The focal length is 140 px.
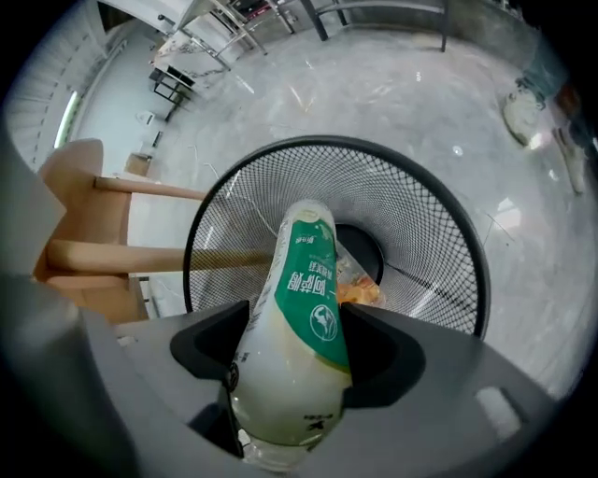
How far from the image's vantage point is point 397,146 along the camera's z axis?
0.890 ft

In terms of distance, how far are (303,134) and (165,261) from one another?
475mm

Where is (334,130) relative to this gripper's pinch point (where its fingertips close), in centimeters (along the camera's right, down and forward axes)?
(11.6, -35.9, 24.2)

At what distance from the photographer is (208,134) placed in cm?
71.2

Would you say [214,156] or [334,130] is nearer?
[334,130]

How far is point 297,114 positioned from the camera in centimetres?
41.1

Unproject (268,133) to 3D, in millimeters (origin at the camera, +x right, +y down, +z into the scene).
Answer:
(-105, -382, 460)

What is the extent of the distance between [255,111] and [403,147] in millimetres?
632

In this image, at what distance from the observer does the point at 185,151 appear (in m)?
0.885

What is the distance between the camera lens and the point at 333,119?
0.352 m

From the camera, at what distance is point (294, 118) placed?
0.415 meters

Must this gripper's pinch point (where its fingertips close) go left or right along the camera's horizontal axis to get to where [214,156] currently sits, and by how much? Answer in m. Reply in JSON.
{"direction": "left", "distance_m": 0.422}

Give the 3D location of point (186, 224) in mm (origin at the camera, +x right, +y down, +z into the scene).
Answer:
(-626, -63, 687)

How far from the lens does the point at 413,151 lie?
0.254 metres

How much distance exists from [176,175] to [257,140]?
944 millimetres

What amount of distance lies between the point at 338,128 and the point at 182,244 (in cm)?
92.9

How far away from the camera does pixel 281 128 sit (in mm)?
435

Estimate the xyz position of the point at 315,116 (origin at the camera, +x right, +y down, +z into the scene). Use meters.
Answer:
(0.061, -0.390, 0.380)

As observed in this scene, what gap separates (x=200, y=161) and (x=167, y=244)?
64.2 centimetres

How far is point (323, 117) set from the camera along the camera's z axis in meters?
0.366

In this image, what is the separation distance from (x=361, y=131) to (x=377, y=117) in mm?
70
